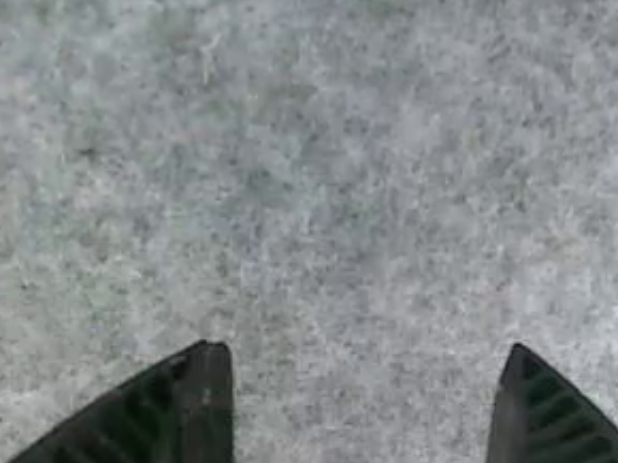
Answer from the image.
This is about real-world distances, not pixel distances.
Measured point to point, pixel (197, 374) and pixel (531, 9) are 7.2 cm apart.
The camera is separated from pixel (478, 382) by 15.1 cm.
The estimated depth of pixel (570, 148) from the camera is 14.6 cm.
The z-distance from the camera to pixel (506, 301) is 14.9 cm.
